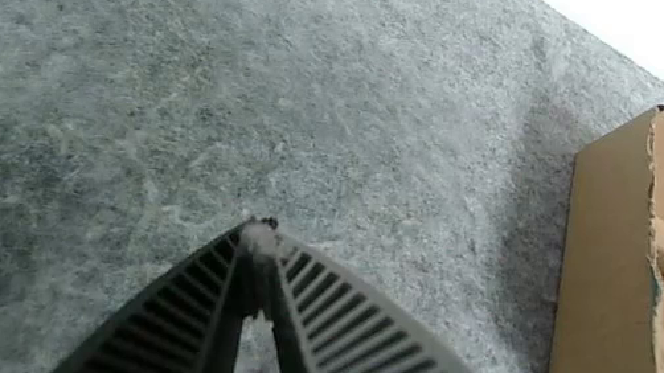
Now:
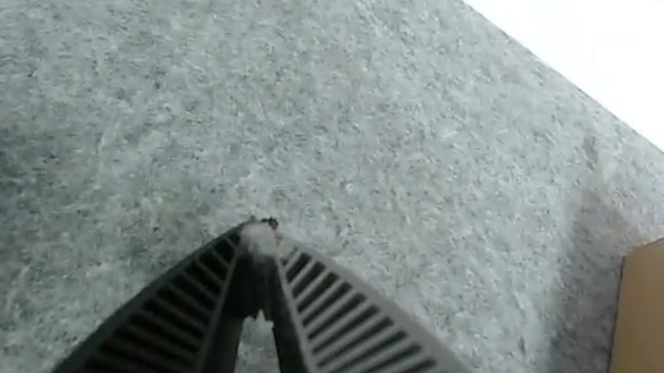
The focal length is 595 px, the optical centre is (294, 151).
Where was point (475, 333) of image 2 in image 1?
[423, 239]
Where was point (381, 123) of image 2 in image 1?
[315, 36]
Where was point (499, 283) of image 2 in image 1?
[447, 188]
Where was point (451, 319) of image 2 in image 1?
[398, 226]
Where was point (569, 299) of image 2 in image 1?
[520, 199]
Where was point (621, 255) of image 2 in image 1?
[572, 153]
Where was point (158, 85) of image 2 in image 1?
[60, 6]
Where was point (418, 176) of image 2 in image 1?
[357, 87]
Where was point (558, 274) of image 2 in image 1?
[509, 175]
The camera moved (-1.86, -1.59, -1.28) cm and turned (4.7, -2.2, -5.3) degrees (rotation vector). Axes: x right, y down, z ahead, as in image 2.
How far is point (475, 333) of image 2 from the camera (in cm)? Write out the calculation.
Same point in image 1: (423, 239)
Lens distortion: small
Without the rotation = (423, 239) rotated by (-4.7, 2.2, 5.3) degrees = (438, 304)
Disparity in x = 438 − 475 = -37 px
Pixels from centre = 438 − 294 = 144 px
Depth = (focal length × move right − pixels from centre × move ahead) ÷ disparity = (595 × (-1.86) − 144 × (-1.28)) ÷ (-37) = (-1106.7 − (-184.32)) ÷ (-37) = -922.38 ÷ (-37) = 24.9 cm
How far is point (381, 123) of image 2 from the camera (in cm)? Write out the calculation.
Same point in image 1: (315, 36)
Lens distortion: small
Without the rotation = (315, 36) rotated by (-4.7, 2.2, 5.3) degrees = (346, 89)
Disparity in x = 346 − 381 = -35 px
Pixels from centre = 346 − 294 = 52 px
Depth = (focal length × move right − pixels from centre × move ahead) ÷ disparity = (595 × (-1.86) − 52 × (-1.28)) ÷ (-35) = (-1106.7 − (-66.56)) ÷ (-35) = -1040.14 ÷ (-35) = 29.7 cm
